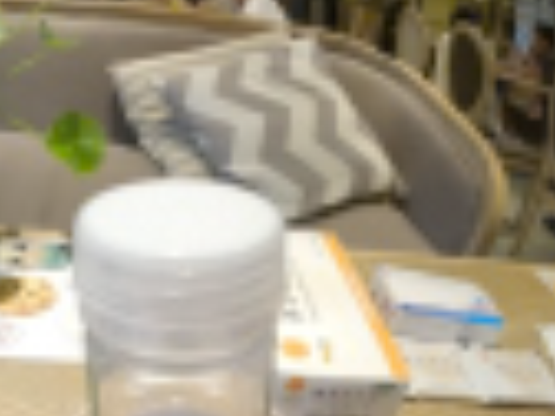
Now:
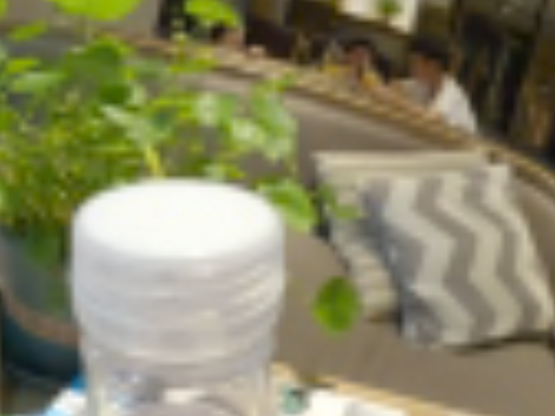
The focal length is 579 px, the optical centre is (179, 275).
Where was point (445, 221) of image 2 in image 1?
[252, 99]
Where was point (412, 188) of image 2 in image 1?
[212, 74]
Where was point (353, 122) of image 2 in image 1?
[145, 28]
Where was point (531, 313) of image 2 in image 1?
[366, 174]
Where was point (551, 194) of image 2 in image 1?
[367, 61]
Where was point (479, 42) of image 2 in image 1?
out of view
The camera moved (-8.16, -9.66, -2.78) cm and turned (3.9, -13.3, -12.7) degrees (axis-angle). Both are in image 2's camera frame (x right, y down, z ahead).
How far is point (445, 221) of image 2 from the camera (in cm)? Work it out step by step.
In image 1: (252, 99)
Lens distortion: too large to triangulate
Estimated depth ≈ 108.7 cm
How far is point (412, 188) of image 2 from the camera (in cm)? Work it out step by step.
In image 1: (212, 74)
Lens distortion: too large to triangulate
Estimated depth ≈ 113.9 cm
